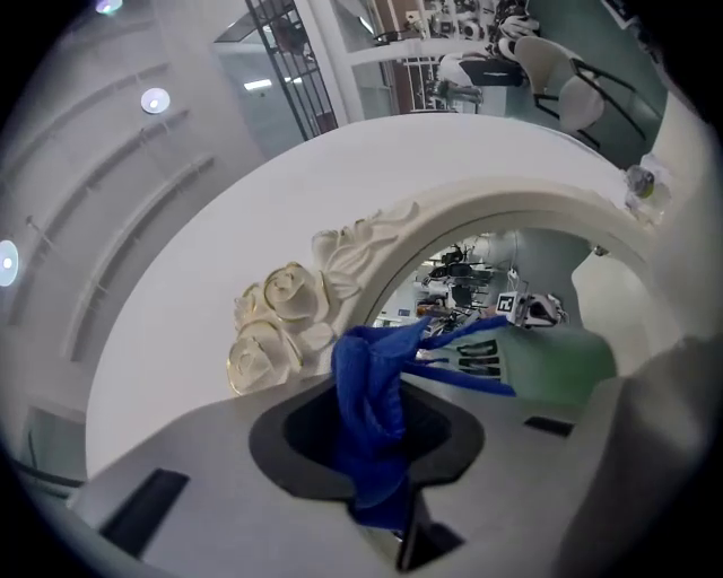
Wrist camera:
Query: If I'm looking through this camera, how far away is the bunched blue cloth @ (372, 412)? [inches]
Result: About 3.1 in.
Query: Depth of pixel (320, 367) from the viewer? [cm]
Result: About 9.4 cm.
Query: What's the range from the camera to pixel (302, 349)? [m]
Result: About 0.095 m.
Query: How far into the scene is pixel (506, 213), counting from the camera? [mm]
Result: About 169 mm.
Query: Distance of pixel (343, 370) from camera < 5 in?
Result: Yes.
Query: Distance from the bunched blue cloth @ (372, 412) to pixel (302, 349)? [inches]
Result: About 2.1 in.
